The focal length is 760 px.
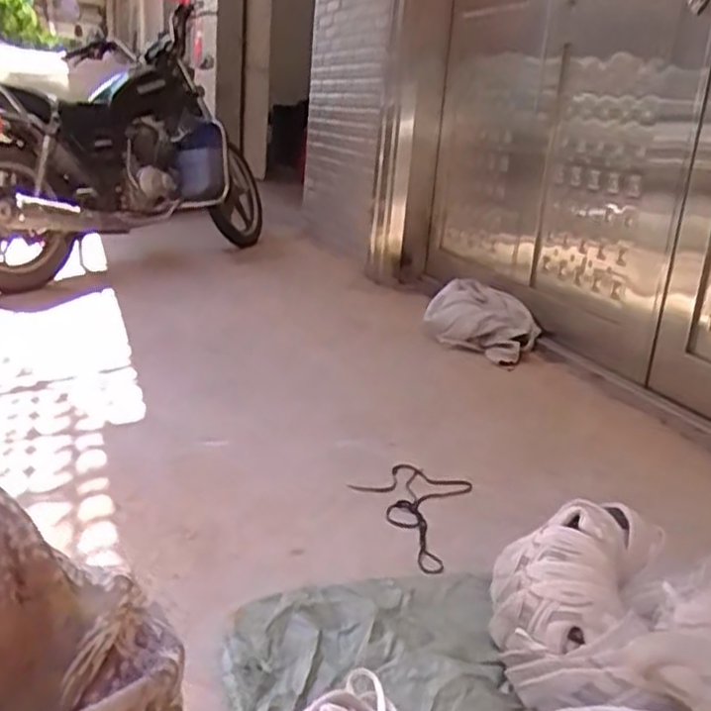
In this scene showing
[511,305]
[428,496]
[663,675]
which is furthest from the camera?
[511,305]

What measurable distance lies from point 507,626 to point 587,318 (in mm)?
1280

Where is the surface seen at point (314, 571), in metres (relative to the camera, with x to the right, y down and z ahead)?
(-0.072, 0.378, 1.329)

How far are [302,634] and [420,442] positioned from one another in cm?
104.1

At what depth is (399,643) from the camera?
102.2cm

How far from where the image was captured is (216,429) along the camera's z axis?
70.69 inches

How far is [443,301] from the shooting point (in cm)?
253.6

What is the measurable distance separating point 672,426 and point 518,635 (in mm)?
1041

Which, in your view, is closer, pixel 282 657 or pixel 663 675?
pixel 663 675

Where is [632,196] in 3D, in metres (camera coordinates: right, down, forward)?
(0.882, -0.506, 2.421)

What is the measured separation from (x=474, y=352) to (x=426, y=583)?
4.203 ft

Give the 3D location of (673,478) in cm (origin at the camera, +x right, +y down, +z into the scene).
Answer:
(71.3, 27.6, 170.1)

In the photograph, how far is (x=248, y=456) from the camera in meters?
1.65

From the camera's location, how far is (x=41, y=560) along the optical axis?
0.27m

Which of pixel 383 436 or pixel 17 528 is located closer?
pixel 17 528

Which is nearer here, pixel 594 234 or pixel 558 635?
pixel 558 635

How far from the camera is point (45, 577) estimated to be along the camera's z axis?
267 mm

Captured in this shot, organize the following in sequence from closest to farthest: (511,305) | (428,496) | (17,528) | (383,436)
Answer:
1. (17,528)
2. (428,496)
3. (383,436)
4. (511,305)

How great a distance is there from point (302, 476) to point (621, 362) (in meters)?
1.03

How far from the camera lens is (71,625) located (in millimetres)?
270

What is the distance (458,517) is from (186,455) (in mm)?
616

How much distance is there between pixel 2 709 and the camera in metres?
0.25

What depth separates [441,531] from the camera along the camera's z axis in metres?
1.42
